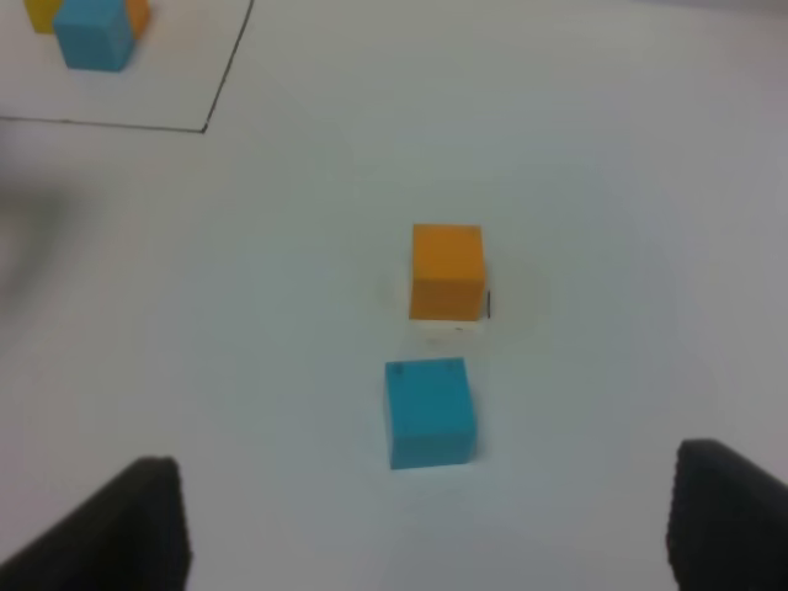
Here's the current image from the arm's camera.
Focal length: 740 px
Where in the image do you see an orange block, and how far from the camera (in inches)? (446, 270), 16.1 inches
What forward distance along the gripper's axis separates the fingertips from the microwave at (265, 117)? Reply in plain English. I don't see a microwave.
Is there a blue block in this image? yes
